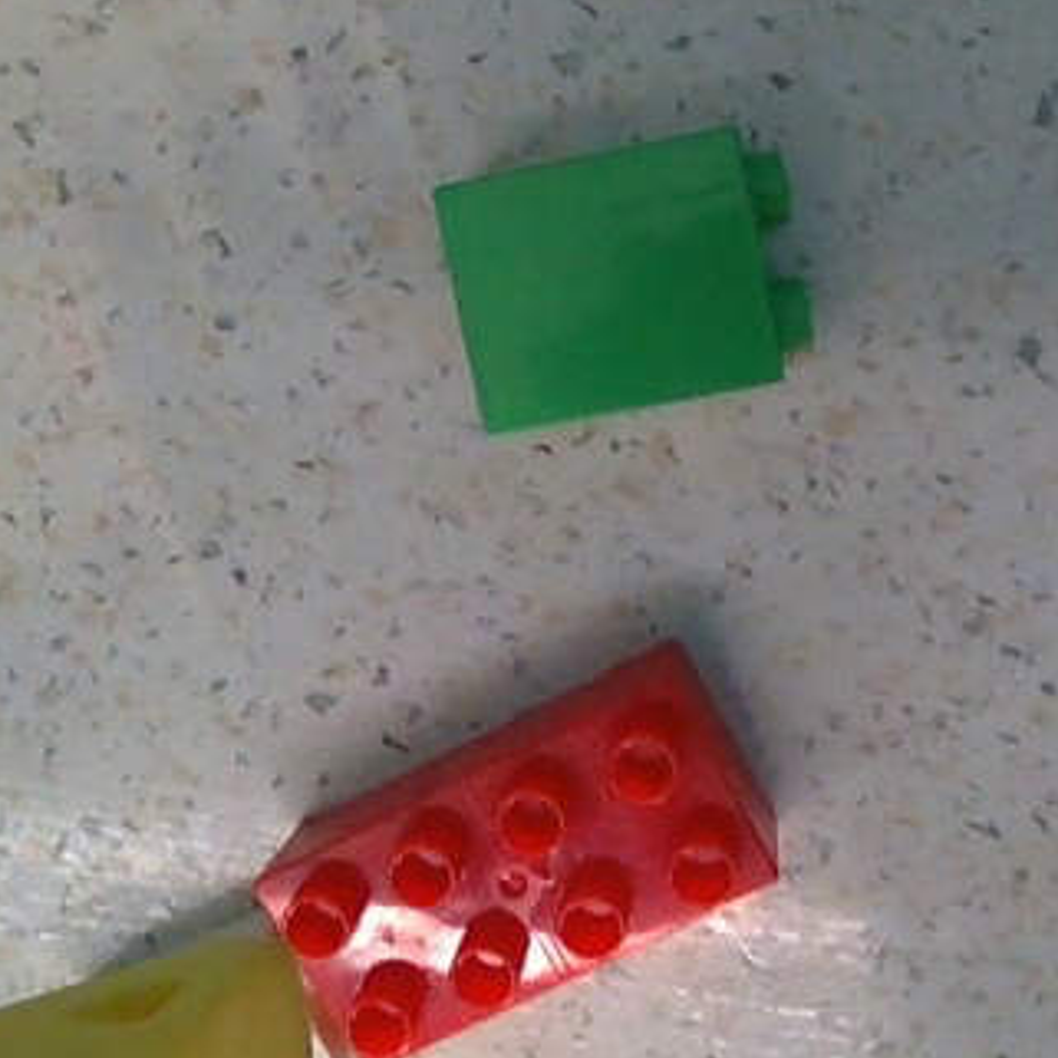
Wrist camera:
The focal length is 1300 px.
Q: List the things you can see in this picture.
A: A green toy brick, a red toy brick and part of a yellow object lie in view on a speckled surface.
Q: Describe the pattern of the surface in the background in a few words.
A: Pale grey with dark and tan speckles
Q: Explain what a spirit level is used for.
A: A spirit level is used to check whether a surface is perfectly horizontal or vertical.
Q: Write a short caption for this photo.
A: Toy bricks on a speckled surface
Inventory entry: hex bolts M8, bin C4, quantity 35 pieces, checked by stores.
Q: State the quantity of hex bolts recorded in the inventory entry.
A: The entry records 35 hex bolts.
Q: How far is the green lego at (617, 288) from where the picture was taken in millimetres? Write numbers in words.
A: One hundred fifty-eight millimetres
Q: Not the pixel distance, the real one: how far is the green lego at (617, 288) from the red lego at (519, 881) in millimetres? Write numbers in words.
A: Seventy-seven millimetres
